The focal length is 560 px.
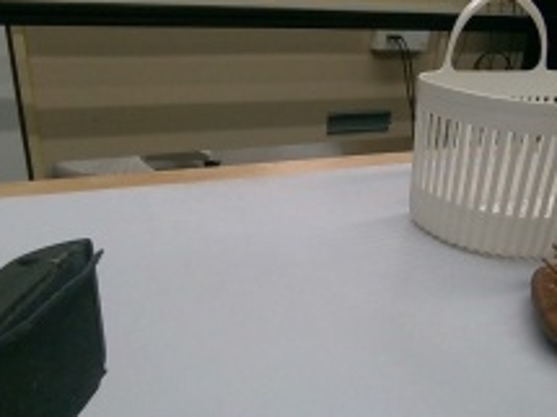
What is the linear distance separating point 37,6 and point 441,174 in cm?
92.0

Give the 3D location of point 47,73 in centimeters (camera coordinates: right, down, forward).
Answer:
(-53.9, -31.5, 134.6)

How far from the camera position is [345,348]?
0.850ft

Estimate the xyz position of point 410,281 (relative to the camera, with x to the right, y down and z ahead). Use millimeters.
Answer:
(77, 42, 321)

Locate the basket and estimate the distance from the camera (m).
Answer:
(532,161), 0.318 m

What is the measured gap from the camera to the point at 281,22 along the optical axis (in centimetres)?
117.8

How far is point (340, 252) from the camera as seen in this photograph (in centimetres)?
35.2

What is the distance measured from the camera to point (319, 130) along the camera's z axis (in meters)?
1.653

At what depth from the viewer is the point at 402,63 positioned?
1639mm

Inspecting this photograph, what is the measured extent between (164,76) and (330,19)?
18.41 inches

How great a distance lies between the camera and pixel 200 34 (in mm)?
1419

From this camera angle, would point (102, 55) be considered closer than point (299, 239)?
No

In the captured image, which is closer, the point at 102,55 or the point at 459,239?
the point at 459,239

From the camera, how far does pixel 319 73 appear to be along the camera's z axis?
5.148 feet

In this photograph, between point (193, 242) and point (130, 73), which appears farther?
point (130, 73)

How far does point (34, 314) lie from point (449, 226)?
0.318 meters

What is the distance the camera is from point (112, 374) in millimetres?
237

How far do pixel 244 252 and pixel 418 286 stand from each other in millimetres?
107
